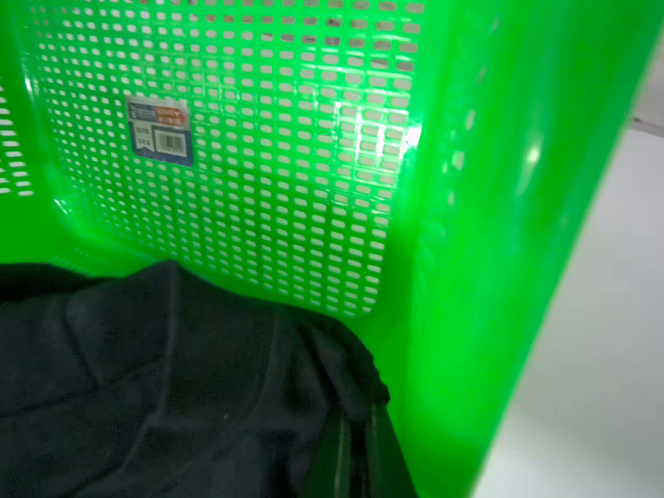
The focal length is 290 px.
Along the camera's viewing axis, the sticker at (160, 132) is 196 mm out.
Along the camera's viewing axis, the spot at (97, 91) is 210 mm out.
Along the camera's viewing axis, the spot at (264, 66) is 152 mm out.
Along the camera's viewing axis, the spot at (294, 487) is 112 mm out.
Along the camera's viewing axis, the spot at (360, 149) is 145 mm out.
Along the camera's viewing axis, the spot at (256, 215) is 185 mm out.
